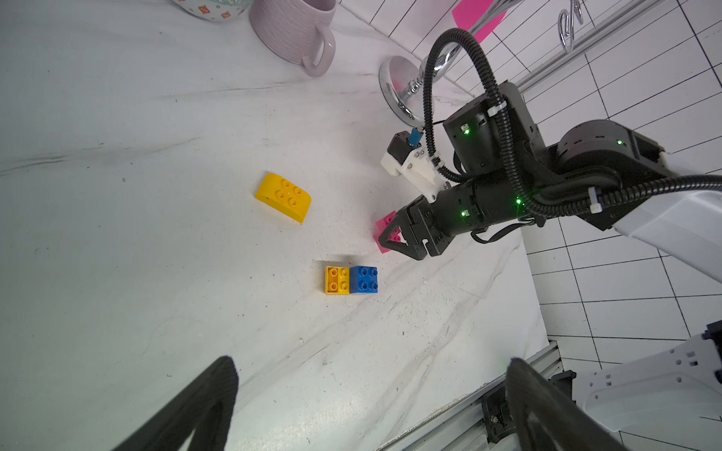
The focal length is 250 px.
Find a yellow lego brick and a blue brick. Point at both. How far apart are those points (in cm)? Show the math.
Yellow lego brick: at (276, 193), depth ≈ 29.8 cm
Blue brick: at (364, 274), depth ≈ 32.3 cm
Gap in the image plane ≈ 13.9 cm
Depth gap = 32.3 - 29.8 = 2.5 cm
Distance = sqrt(gap in the image plane^2 + depth gap^2) = sqrt(13.9^2 + 2.5^2) = 14.1 cm
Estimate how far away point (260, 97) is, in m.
0.337
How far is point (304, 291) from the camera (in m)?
0.309
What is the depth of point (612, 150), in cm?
19.9
